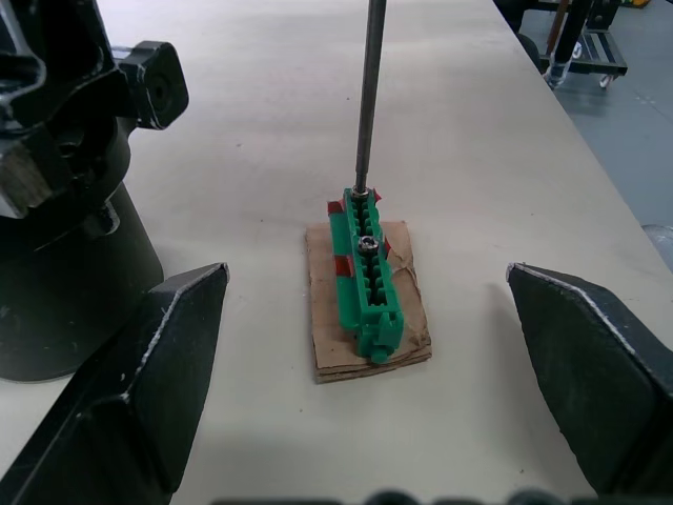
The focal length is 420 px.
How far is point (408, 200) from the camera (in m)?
0.132
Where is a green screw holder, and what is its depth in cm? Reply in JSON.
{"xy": [370, 312], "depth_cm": 8.5}
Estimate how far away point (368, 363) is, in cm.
9.0
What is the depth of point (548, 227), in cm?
12.3
